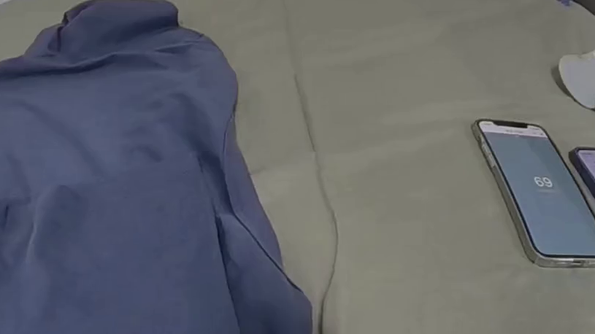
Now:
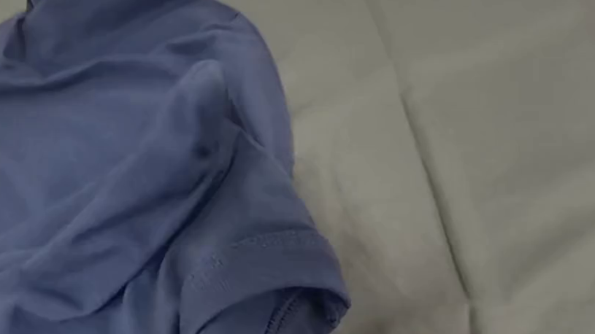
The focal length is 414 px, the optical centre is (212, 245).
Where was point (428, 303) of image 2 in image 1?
[291, 166]
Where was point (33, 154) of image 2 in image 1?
[48, 105]
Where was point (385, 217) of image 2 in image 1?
[269, 130]
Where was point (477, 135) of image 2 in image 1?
[343, 93]
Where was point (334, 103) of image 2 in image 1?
[249, 80]
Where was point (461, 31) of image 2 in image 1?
[350, 43]
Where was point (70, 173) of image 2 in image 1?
[73, 113]
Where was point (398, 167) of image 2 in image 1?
[283, 108]
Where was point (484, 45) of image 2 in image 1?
[365, 50]
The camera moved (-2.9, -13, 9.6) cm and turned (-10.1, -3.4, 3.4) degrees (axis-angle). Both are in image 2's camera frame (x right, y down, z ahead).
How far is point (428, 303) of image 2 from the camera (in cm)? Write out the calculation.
Match in image 1: (291, 166)
Lens distortion: too large to triangulate
Depth by eye ≈ 16.4 cm
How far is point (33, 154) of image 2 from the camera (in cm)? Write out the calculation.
Match in image 1: (48, 105)
Lens distortion: too large to triangulate
Depth by eye ≈ 25.5 cm
